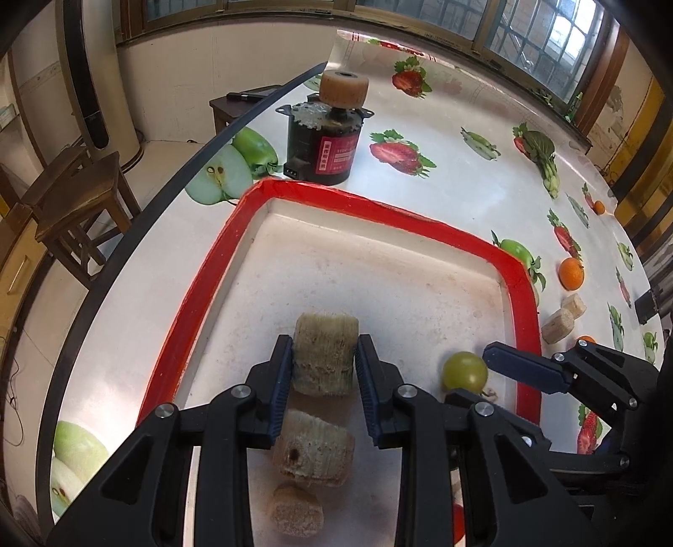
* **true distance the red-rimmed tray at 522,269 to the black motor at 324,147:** 0.173m
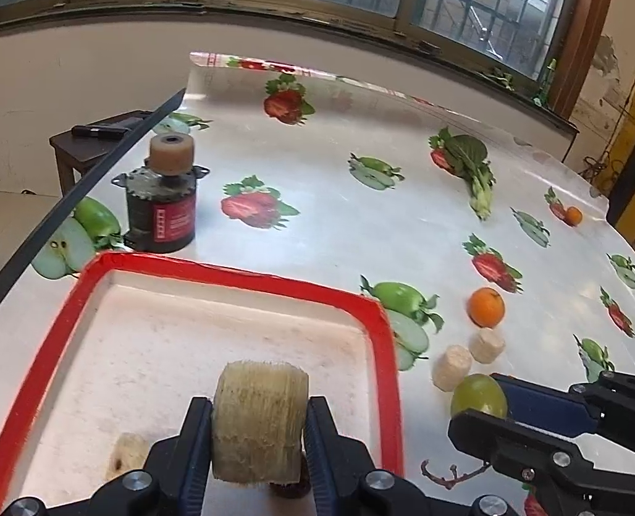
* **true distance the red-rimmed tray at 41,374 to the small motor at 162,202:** 0.149m
